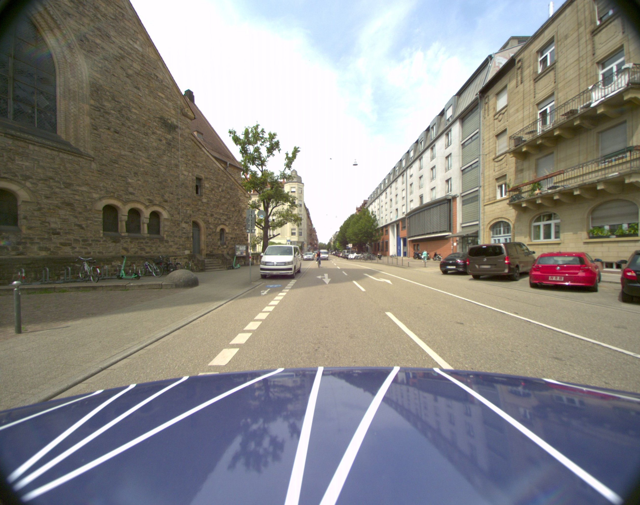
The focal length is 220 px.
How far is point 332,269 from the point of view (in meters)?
21.1

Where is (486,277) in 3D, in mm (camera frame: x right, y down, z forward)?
(8150, 1105, 11095)

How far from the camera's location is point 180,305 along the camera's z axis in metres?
6.83

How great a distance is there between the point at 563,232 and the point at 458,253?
11039 millimetres

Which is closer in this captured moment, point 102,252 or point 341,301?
point 341,301

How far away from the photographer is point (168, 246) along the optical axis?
13.9 meters

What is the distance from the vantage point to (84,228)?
34.5 feet

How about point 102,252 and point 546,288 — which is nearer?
point 546,288

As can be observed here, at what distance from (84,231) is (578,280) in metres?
20.2

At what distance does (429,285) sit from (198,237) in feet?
53.3

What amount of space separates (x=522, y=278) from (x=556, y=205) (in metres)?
5.46

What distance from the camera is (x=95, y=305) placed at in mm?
6636

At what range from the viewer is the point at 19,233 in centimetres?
889

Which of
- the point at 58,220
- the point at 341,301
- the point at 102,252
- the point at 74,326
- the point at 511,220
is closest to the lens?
the point at 74,326

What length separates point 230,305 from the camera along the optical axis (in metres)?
7.17

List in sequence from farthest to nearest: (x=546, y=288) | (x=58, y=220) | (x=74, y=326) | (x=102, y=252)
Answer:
(x=102, y=252) > (x=58, y=220) > (x=546, y=288) > (x=74, y=326)

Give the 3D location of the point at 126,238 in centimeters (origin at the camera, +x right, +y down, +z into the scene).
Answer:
(-1041, -86, 1200)

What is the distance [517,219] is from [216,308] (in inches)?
800

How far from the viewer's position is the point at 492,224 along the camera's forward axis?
19347 mm

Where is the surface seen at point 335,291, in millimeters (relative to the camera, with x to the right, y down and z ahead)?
(587, 1507, 9289)

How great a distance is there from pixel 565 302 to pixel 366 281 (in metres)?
7.31

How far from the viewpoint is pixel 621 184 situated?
10510 millimetres

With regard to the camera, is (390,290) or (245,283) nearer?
(390,290)
